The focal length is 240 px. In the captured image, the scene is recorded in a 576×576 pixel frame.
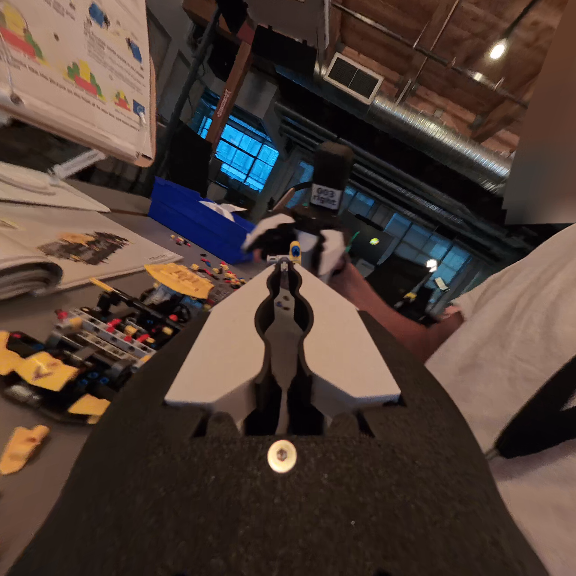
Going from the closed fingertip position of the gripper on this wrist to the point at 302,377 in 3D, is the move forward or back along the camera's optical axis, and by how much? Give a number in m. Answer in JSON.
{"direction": "back", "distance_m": 0.077}

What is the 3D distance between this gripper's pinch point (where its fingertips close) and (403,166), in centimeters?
566.0

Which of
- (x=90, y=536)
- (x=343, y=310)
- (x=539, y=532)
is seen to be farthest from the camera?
(x=539, y=532)

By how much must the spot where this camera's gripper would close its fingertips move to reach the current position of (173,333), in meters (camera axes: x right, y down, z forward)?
(-0.111, 0.059, 0.082)

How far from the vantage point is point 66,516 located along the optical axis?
0.045 metres

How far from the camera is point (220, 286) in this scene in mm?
433

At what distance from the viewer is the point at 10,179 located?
1.300 feet

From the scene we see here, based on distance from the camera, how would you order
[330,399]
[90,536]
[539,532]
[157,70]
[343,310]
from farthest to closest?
[157,70], [539,532], [343,310], [330,399], [90,536]

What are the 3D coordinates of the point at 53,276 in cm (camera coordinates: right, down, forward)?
(-22.6, -1.1, 23.3)

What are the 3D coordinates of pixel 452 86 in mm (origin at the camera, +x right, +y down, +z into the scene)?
(2183, -2673, 3212)

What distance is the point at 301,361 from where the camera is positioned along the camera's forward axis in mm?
75

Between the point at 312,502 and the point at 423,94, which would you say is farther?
the point at 423,94

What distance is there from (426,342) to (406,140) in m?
3.970

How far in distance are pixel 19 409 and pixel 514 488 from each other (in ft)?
1.093

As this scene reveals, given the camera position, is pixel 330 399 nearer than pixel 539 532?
Yes

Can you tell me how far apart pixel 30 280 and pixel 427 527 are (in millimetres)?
309

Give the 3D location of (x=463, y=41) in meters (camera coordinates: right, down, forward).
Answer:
(1.907, -2.668, 2.620)

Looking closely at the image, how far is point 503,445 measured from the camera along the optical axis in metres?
0.191

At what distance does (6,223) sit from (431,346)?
593 millimetres

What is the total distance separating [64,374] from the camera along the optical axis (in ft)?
0.475

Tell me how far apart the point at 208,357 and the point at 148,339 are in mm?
169

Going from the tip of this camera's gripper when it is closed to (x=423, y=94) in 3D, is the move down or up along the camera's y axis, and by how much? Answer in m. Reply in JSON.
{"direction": "up", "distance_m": 2.786}

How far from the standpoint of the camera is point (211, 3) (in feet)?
12.275

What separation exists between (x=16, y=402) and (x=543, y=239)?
6.616 metres

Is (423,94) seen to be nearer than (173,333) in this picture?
No

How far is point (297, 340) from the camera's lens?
0.424m

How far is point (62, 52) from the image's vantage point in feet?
1.139
